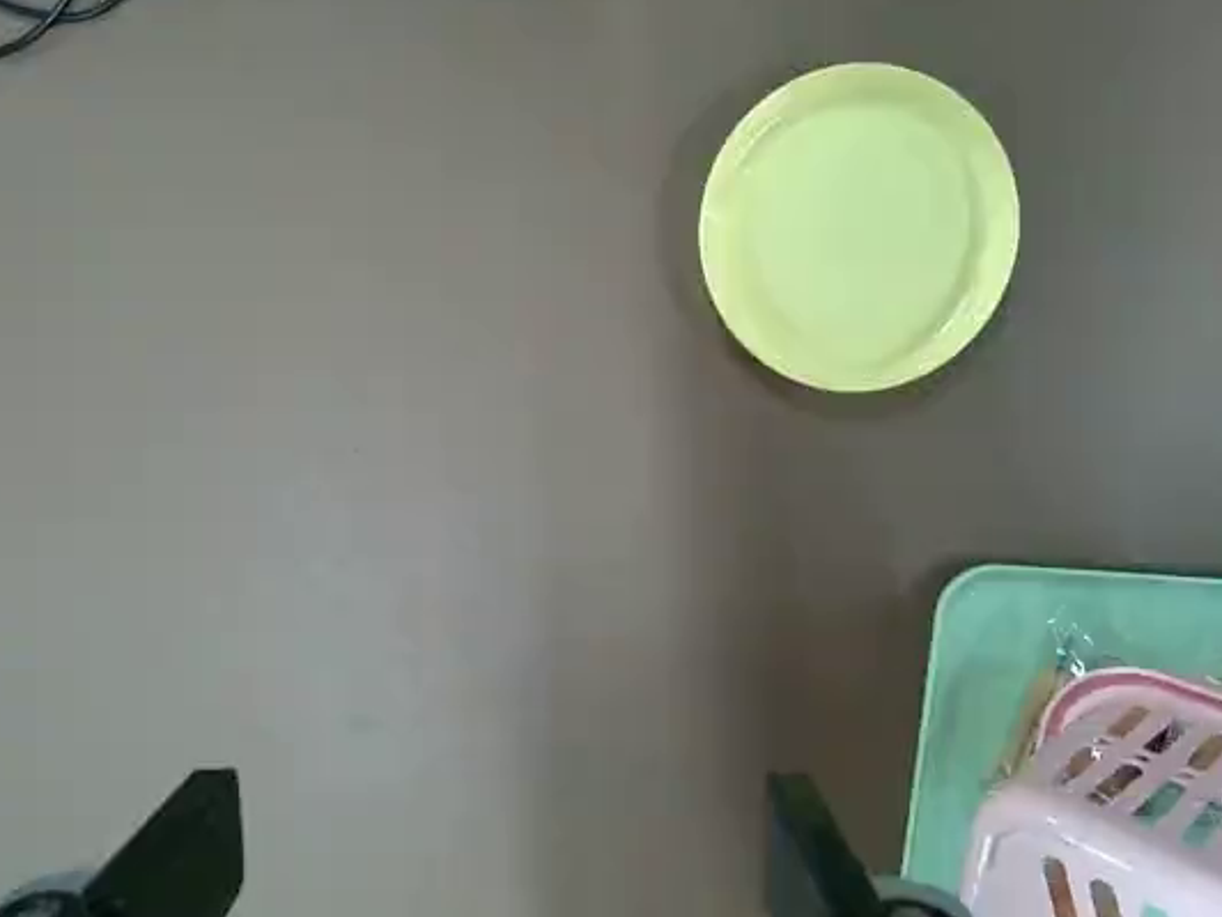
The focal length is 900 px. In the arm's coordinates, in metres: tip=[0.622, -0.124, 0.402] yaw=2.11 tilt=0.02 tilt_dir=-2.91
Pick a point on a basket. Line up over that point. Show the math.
Basket: at (1138, 821)
Going straight down, the gripper lands at: (549, 507)
Error right in the picture ≈ 0.214 m
Error up in the picture ≈ -0.085 m
Picture right, in the arm's axes = (cos(yaw), sin(yaw)) = (cos(2.11), sin(2.11)) = (-0.513, 0.858)
Picture up, in the arm's axes = (-sin(yaw), cos(yaw)) = (-0.858, -0.513)
Move = error right × picture right + error up × picture up = 0.214 × (-0.513, 0.858) + (-0.085) × (-0.858, -0.513) = (-0.037, 0.227) m
Goal = tip + move = (0.622, -0.124) + (-0.037, 0.227) = (0.585, 0.103) m
Distance to move = √((-0.037)² + 0.227²) = 0.230 m
Already lined up (within 0.02 m)? 0.230 ≥ 0.02, so no
